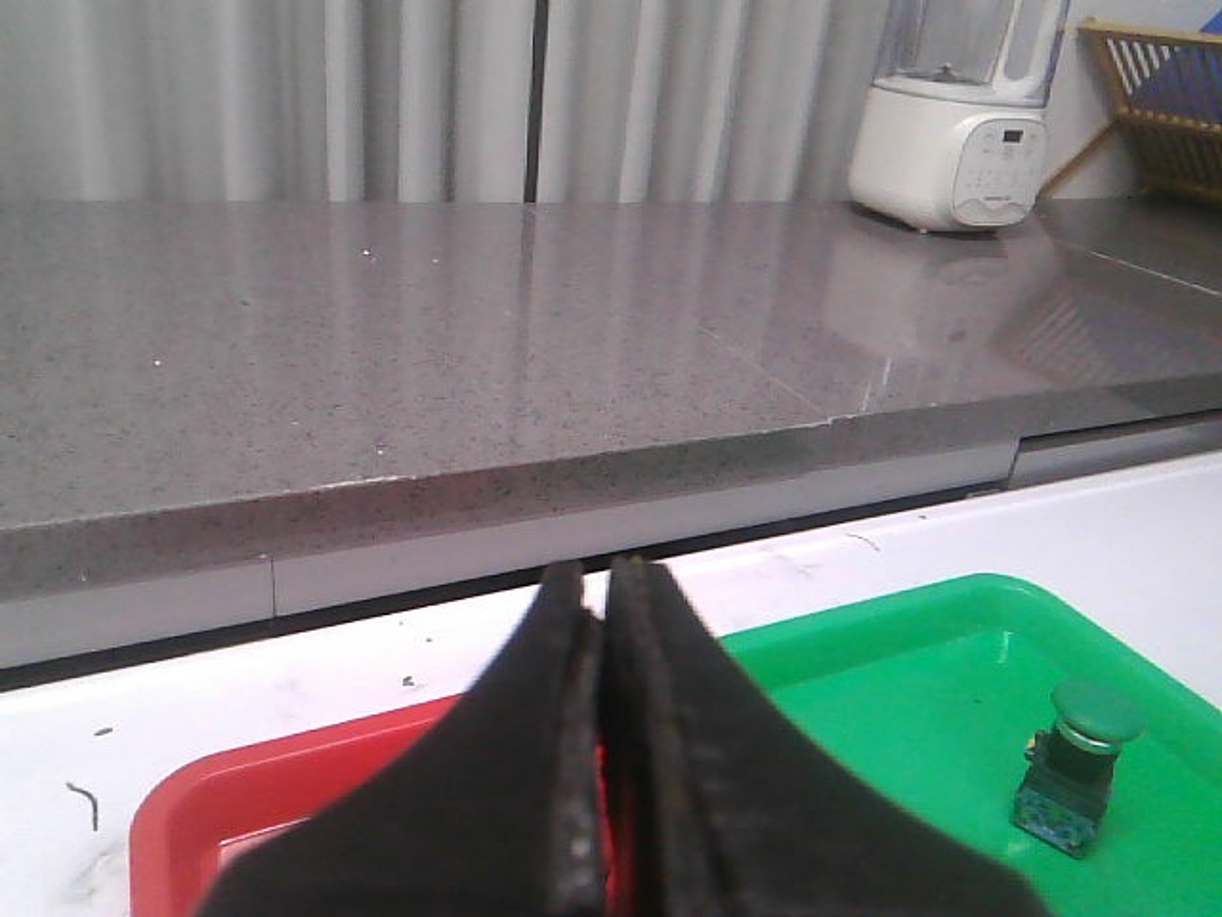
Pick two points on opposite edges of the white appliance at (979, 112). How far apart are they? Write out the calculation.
Physical span ~ 23.8 cm
Edge pixels: (867, 95), (1043, 122)
Span in the image = sqrt((1043 - 867)**2 + (122 - 95)**2) = 178 px
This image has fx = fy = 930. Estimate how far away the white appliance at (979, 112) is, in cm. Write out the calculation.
Depth = focal length * physical span / span in the image = 930 * 23.8 / 178 = 124.3 cm
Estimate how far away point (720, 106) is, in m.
1.280
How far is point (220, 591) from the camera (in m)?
0.524
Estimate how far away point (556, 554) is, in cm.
61.8
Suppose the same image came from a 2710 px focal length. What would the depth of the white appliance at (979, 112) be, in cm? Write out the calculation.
Depth = focal length * physical span / span in the image = 2710 * 23.8 / 178 = 362.3 cm
